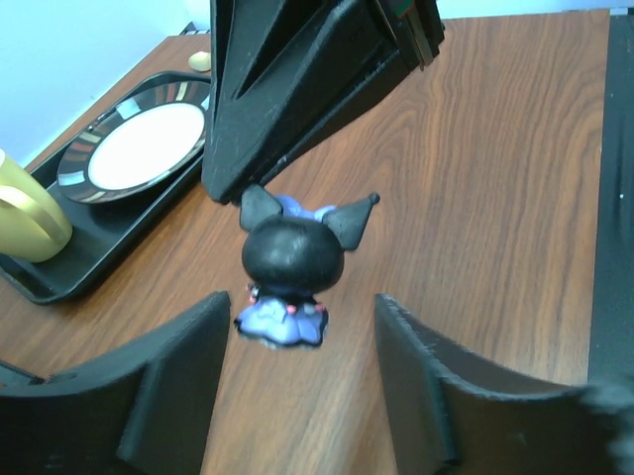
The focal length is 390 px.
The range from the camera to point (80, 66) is 60.4 cm.
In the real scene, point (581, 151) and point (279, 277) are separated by 32.1 cm, point to point.
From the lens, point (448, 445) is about 6.7 cm away.
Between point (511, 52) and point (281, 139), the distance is 41.6 cm.
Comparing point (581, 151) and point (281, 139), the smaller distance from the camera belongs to point (281, 139).
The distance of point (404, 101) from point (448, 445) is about 41.0 cm.
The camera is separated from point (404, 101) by 42.5 cm.
